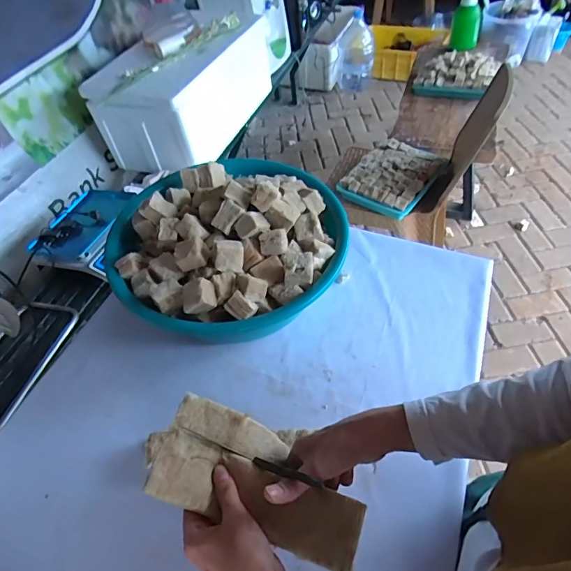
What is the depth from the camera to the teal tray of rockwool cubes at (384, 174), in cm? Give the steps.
Edges: (335, 189), (447, 160)
Actual span across the line of sight ≈ 40.4 cm
Span in pixels = sqrt((447 - 335)^2 + (189 - 160)^2) = 116 px
Focal length ≈ 420 px
Depth = focal length * actual span / span in pixels = 420 * 40.4 / 116 = 146.3 cm
